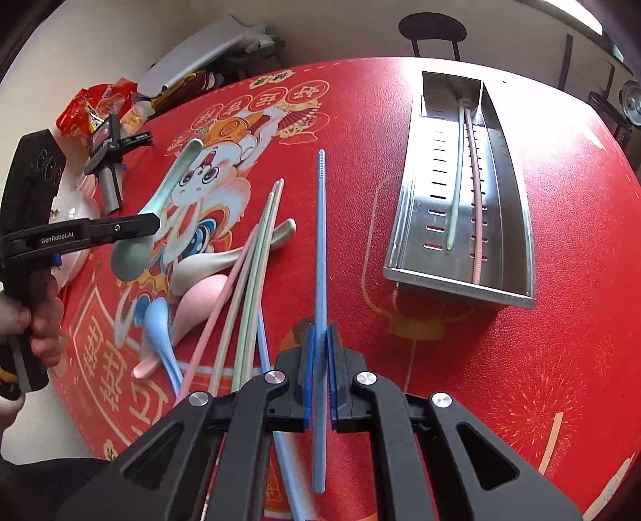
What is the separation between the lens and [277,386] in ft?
0.249

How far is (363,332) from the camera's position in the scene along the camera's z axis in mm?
164

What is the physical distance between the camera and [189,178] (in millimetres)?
306

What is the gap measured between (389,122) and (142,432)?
17.79 inches

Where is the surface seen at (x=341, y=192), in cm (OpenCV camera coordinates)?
(2.1, -6.8, 21.7)

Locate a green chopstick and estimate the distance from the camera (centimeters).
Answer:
[456, 193], 18.4 centimeters

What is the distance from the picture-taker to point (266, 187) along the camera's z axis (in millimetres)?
247

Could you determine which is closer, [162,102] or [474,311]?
[474,311]

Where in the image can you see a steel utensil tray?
[408,209]

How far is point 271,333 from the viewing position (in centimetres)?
18.2

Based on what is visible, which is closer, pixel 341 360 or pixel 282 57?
pixel 341 360

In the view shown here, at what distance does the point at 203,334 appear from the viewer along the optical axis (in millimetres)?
183

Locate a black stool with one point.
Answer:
(433, 31)

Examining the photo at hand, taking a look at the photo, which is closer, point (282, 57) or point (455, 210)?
point (455, 210)

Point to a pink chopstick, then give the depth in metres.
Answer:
(476, 193), 0.176 metres

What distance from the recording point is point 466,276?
15.6cm

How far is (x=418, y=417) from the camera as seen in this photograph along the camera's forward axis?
6.6 cm

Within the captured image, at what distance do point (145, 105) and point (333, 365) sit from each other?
986 millimetres

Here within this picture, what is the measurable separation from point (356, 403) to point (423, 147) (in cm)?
23.7

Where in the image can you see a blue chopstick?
[319, 240]

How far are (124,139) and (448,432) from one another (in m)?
0.585

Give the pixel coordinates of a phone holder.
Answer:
(107,160)

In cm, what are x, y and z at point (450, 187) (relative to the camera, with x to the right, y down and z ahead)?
(11.7, -7.0, 18.8)
